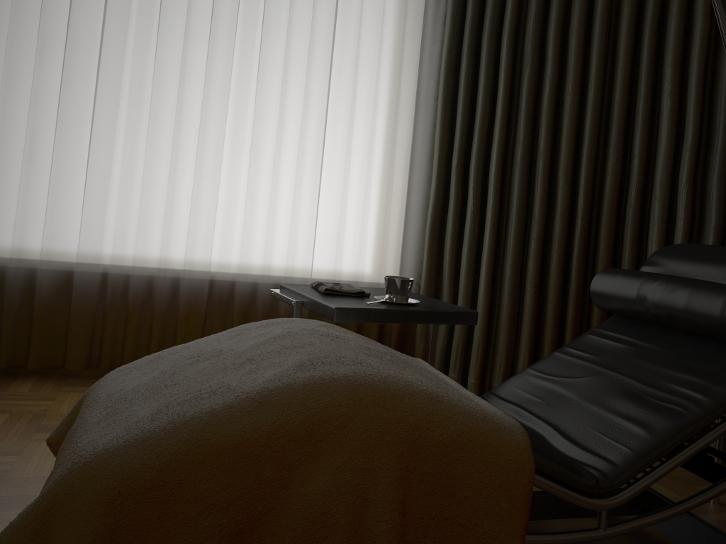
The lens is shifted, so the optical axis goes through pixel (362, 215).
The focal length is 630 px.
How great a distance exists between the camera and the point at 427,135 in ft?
10.00

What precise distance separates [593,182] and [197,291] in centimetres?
177

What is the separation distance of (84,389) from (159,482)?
1742mm

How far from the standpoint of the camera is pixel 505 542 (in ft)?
3.57

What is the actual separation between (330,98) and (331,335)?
1.74 m

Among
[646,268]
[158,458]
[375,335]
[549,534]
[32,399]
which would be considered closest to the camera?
[158,458]

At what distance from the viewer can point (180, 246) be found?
9.02 ft

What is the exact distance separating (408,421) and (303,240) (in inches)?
73.5

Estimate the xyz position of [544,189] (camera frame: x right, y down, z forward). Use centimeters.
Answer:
(78, -11, 269)

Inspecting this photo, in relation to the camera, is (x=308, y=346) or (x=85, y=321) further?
(x=85, y=321)

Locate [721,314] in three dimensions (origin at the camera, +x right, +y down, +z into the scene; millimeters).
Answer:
(800, 220, 1397)

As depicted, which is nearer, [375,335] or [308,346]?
[308,346]

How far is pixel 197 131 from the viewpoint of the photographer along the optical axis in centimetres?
275

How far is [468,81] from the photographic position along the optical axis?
9.46 feet

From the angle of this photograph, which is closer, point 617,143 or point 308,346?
point 308,346

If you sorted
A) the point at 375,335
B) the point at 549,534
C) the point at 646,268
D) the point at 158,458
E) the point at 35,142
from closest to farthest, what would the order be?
the point at 158,458 → the point at 549,534 → the point at 646,268 → the point at 35,142 → the point at 375,335

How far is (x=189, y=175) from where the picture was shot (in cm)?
275

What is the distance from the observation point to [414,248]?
9.98ft

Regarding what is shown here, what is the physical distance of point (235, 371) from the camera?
117 cm

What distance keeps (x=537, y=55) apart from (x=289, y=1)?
1.14 meters

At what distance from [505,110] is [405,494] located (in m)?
2.04

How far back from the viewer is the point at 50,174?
100 inches

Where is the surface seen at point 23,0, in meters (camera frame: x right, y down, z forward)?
(-1.38, -0.87, 2.54)
